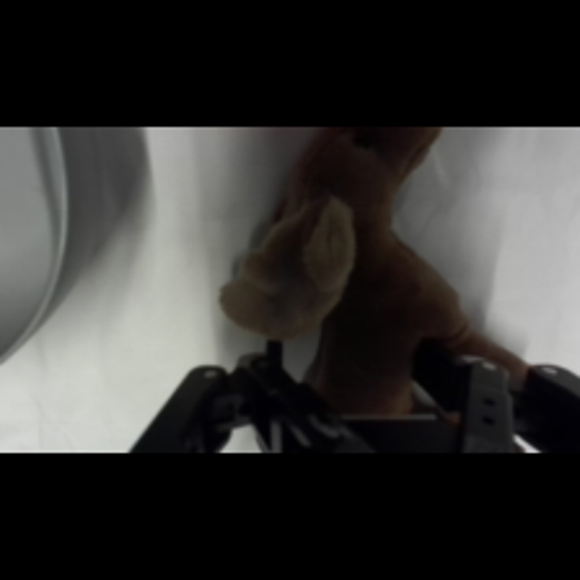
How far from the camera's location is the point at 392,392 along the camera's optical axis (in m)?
0.14

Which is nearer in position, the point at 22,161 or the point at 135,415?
the point at 22,161

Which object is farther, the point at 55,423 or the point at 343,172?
the point at 55,423

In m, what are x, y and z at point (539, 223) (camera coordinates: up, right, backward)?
(0.035, 0.124, -0.156)

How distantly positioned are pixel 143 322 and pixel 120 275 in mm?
27

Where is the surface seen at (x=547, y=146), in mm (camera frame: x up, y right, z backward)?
(68, 119, -145)

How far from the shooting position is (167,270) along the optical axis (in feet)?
0.52

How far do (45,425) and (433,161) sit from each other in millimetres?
259

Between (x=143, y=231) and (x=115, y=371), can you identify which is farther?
(x=115, y=371)

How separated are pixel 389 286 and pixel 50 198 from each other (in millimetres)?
162

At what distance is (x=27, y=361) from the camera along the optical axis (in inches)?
6.85

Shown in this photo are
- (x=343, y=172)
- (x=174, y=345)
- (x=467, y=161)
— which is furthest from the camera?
(x=174, y=345)

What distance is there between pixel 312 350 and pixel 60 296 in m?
0.11

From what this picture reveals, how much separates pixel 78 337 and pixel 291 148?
14.9 centimetres

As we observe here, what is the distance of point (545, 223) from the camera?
0.16 m

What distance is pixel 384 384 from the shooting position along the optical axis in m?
0.14

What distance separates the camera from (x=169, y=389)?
0.18 metres

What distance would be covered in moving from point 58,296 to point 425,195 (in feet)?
0.53

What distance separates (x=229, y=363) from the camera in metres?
0.18

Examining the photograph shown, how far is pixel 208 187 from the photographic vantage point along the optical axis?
14.7 cm

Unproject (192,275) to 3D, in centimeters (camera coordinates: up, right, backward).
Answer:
(0.9, -5.0, -16.0)

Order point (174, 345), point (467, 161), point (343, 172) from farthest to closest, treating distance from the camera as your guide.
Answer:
point (174, 345)
point (467, 161)
point (343, 172)

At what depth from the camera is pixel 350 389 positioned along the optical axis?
0.14 meters
